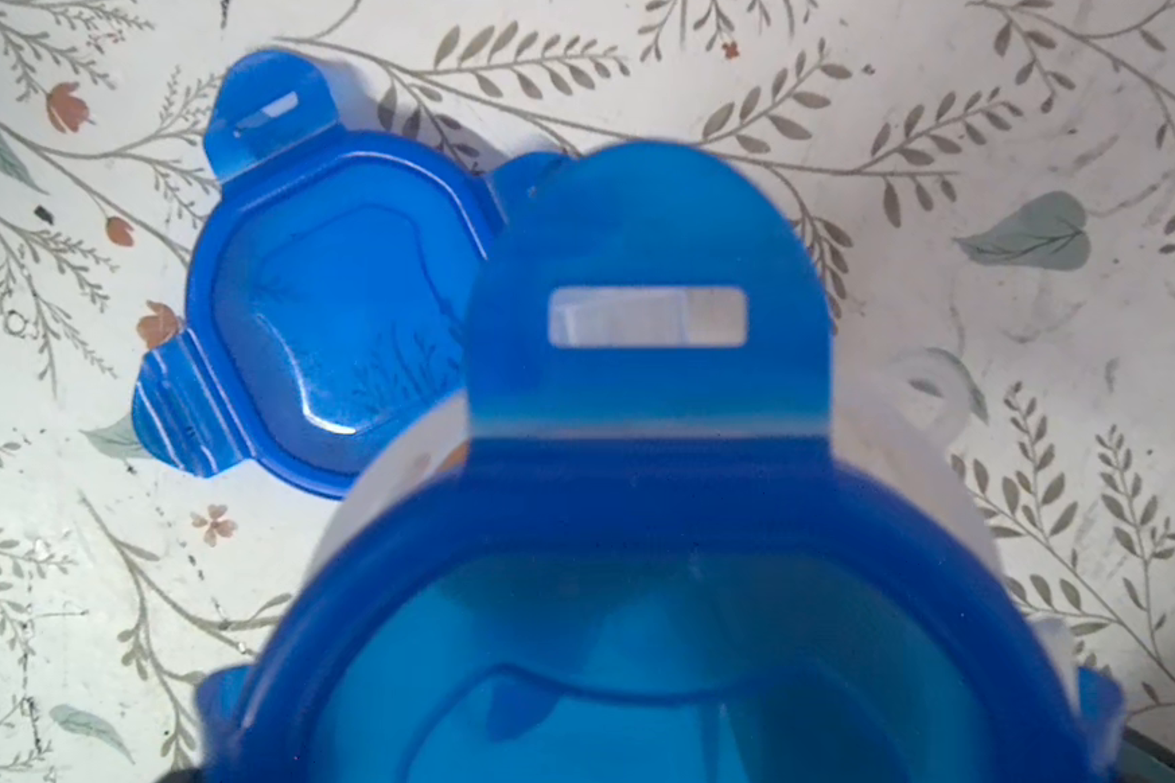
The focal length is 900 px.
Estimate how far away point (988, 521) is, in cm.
23.0
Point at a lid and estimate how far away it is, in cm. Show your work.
Pixel: (347, 234)
Opposite edges: (258, 459), (384, 134)
Size in pixels = sqrt((384 - 258)**2 + (459 - 134)**2) = 349 px
Real size ~ 8.3 cm
Depth = focal length * real size / size in pixels = 900 * 8.3 / 349 = 21.4 cm
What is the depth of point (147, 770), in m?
0.244
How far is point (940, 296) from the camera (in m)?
0.226
